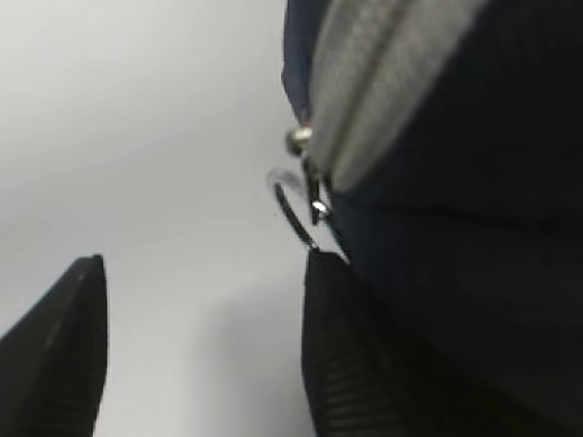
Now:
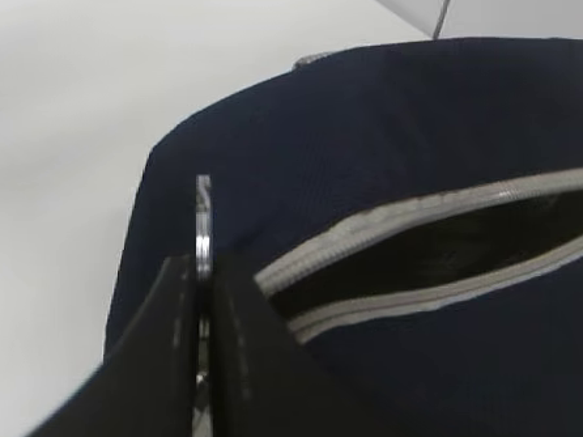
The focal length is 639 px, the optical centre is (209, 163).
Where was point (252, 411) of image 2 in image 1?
on the gripper
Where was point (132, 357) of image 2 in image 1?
on the gripper
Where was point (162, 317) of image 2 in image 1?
on the gripper
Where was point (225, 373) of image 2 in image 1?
on the gripper
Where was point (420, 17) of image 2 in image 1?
out of view
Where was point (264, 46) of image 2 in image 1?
out of view
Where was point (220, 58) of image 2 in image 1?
out of view
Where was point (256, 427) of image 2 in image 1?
on the gripper
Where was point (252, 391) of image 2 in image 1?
on the gripper
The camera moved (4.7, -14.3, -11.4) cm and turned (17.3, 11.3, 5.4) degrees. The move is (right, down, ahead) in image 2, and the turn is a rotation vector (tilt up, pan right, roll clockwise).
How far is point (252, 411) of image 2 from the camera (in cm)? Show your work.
Match in image 1: it moves with the camera, so can't triangulate
Depth ≈ 7.1 cm
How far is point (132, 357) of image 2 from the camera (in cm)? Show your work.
Match in image 1: it moves with the camera, so can't triangulate
Depth ≈ 8.2 cm
